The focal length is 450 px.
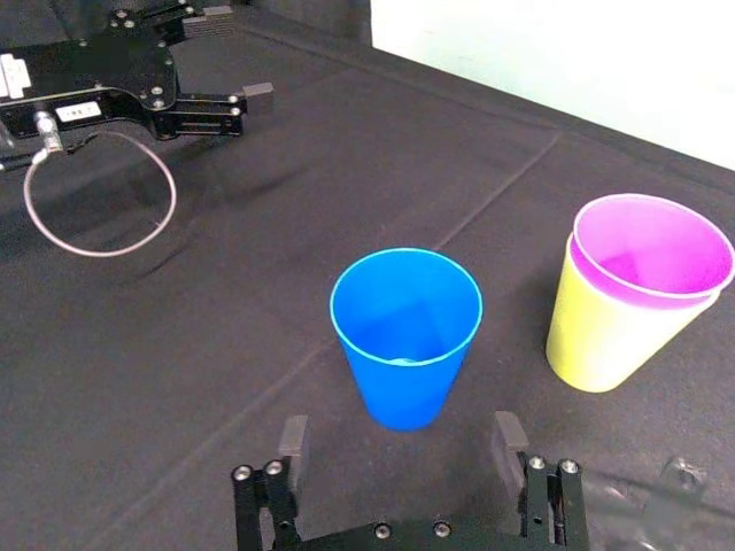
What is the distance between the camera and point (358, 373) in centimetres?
19.8

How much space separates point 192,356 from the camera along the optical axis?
10.84 inches

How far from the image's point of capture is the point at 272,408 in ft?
0.822

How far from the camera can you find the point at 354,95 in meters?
0.492

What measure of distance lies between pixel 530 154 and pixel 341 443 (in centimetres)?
30.3

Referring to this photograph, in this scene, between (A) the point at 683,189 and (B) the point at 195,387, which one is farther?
(A) the point at 683,189

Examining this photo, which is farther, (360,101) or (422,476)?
(360,101)

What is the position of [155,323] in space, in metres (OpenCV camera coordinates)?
(-0.141, 0.026, 0.294)

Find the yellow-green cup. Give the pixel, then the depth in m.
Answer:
(597, 338), 0.210 m

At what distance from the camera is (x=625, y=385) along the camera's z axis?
250mm

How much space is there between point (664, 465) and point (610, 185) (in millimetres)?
231

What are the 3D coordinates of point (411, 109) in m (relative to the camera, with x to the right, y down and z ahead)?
(0.041, -0.179, 0.465)

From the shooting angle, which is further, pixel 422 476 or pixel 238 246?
pixel 238 246

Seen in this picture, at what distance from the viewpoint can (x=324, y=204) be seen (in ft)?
1.208

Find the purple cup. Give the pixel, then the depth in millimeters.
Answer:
(655, 246), 221 millimeters

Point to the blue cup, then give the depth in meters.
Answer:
(404,338), 0.252 meters

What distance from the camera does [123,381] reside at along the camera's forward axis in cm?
26.6

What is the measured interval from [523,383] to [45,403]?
27.3 centimetres

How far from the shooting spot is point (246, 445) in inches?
9.32

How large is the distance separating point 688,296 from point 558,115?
0.326 meters
